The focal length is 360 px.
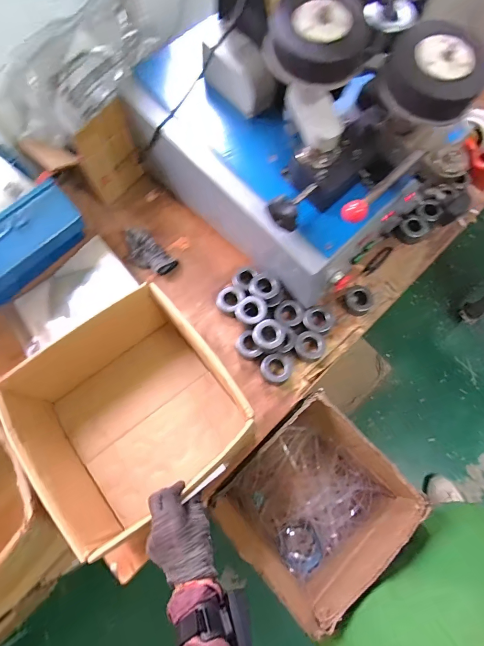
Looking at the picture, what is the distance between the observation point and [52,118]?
2.350 ft

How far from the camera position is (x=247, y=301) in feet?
2.437

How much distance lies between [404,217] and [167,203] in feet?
1.906

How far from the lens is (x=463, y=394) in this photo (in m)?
1.329

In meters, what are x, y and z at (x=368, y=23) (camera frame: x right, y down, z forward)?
(0.174, -0.414, 0.495)

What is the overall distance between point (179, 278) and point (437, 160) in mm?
560

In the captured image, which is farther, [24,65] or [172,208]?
[172,208]

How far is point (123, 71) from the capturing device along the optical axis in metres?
0.795

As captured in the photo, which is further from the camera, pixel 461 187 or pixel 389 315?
pixel 389 315

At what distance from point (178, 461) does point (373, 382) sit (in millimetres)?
895

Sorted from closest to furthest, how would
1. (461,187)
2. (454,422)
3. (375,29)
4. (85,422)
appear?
(375,29) → (85,422) → (461,187) → (454,422)

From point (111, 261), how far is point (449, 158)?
680mm

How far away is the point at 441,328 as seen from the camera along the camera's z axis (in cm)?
141.8

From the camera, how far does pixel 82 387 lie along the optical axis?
0.737 m

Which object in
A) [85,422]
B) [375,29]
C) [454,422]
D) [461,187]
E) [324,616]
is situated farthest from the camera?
[454,422]

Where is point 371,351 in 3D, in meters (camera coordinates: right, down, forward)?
(0.495, 0.110, 1.365)

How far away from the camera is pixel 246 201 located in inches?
26.31

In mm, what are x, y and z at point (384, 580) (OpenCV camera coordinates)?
(262, 474, 659)

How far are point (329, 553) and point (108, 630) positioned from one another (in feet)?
2.989

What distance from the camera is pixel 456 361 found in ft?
4.497

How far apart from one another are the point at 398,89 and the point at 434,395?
3.726ft

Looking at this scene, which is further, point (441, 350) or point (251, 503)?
point (441, 350)

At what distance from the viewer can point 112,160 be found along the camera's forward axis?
2.784 feet
